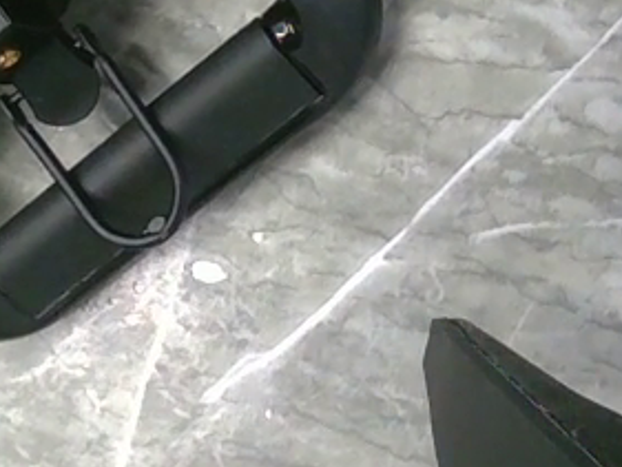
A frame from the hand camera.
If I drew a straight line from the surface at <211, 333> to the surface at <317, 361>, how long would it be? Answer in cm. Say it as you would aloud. Three centimetres
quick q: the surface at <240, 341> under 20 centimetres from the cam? No
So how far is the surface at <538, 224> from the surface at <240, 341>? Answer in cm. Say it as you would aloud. Eight centimetres
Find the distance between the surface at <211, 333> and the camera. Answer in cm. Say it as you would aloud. Twenty-four centimetres
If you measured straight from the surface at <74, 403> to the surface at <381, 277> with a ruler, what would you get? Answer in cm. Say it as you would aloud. Nine centimetres
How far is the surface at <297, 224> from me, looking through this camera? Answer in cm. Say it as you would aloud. Twenty-three centimetres
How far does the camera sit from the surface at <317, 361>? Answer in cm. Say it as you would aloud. Twenty-four centimetres
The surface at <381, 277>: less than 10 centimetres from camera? No
